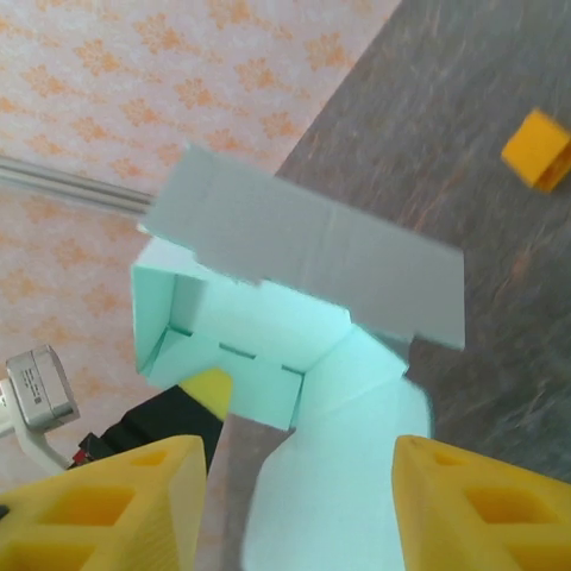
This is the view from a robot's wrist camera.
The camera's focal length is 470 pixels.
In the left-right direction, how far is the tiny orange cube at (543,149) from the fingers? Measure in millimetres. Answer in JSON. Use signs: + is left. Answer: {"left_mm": -141}
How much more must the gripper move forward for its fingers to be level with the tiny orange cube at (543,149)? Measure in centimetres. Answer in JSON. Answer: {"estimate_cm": 20.4}
